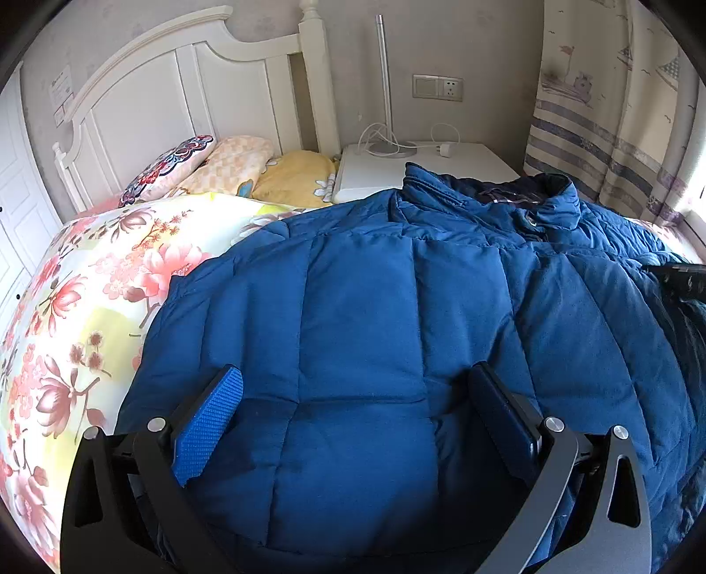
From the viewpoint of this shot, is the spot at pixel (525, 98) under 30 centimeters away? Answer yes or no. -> No
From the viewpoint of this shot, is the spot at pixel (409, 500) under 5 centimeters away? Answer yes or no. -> No
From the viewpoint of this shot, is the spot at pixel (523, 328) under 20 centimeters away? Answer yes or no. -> Yes
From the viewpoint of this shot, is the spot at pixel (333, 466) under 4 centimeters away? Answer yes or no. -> No
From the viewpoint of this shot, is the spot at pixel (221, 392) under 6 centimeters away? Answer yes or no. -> No
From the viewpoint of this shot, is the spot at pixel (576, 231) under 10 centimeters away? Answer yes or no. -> No
